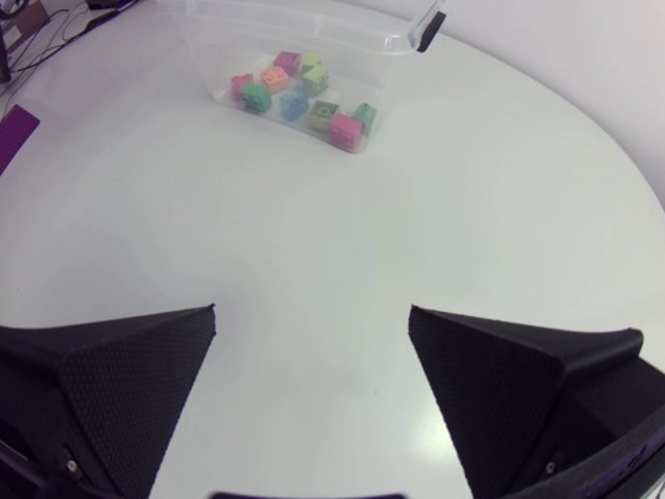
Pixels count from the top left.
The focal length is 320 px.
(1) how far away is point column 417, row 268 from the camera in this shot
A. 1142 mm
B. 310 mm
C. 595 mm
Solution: B. 310 mm
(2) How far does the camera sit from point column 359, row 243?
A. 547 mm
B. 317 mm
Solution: B. 317 mm
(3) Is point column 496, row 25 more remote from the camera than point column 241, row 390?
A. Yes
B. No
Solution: A. Yes
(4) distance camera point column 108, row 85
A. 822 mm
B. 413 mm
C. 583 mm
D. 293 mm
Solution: B. 413 mm
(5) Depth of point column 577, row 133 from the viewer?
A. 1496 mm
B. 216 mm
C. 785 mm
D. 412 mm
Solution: D. 412 mm
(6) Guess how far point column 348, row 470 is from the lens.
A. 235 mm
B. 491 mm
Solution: A. 235 mm
